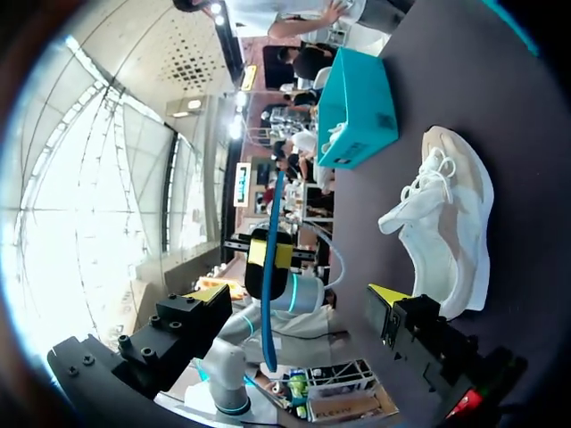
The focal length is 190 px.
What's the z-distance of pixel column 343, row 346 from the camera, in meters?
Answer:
0.83 m
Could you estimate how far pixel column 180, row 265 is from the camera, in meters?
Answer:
5.29 m
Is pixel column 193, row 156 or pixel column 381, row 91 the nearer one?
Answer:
pixel column 381, row 91
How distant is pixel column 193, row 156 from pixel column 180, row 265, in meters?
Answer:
3.80 m
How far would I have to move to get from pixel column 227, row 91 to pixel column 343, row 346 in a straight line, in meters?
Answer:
7.19 m
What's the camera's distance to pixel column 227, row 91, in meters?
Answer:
5.07 m
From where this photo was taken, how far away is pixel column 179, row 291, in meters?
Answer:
5.06 m
